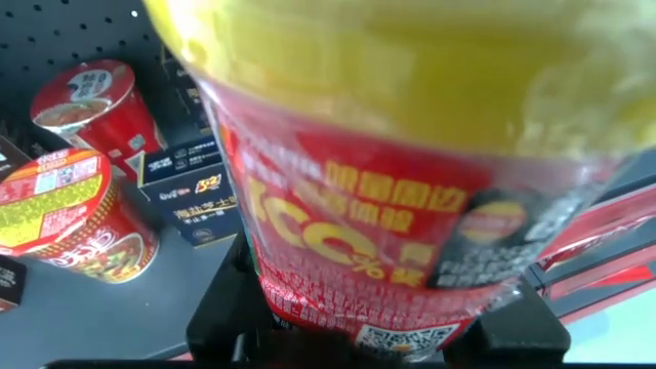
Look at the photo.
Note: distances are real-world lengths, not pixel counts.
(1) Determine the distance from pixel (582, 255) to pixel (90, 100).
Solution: 882 mm.
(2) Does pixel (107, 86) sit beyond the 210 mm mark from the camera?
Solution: Yes.
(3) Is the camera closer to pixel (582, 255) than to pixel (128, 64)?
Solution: No.
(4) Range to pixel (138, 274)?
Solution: 317 mm.
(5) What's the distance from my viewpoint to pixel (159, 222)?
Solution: 346 mm.
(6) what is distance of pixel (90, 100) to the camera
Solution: 307 mm.
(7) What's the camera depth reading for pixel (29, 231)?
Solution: 230 mm.
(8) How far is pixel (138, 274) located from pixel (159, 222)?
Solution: 54 mm.
